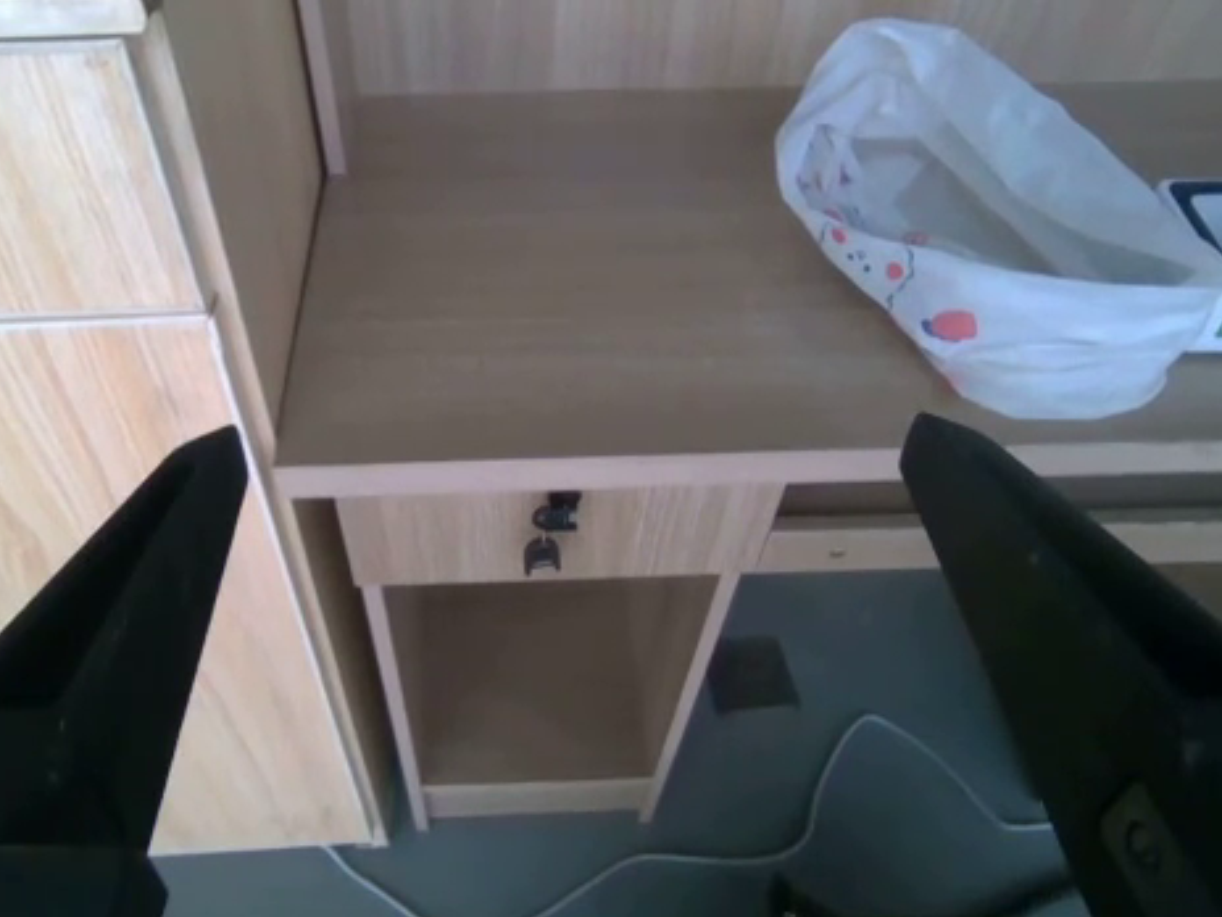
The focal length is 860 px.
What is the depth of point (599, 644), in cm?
109.0
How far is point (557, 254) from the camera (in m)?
0.642
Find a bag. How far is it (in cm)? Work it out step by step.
Location: (973, 209)
Endpoints: (815, 72), (1162, 387)
Span in the image = √((1162 - 815)² + (387 - 72)²) = 469 px
Physical span ≈ 33.4 cm
Depth = focal length · physical span / span in the image = 860 · 33.4 / 469 = 61.2 cm
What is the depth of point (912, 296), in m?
0.530
